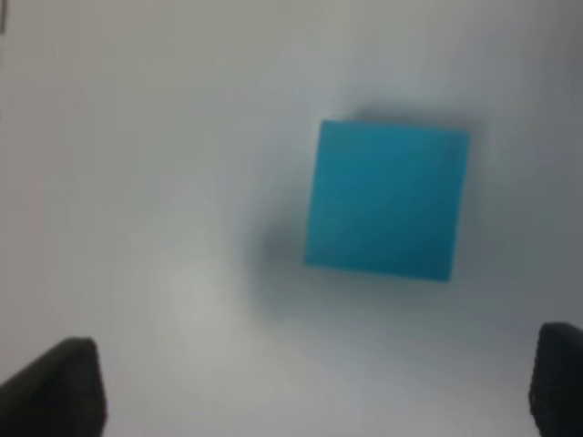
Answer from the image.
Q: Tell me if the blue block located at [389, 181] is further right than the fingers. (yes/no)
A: yes
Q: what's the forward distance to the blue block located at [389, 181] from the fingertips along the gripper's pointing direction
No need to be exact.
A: 4 centimeters
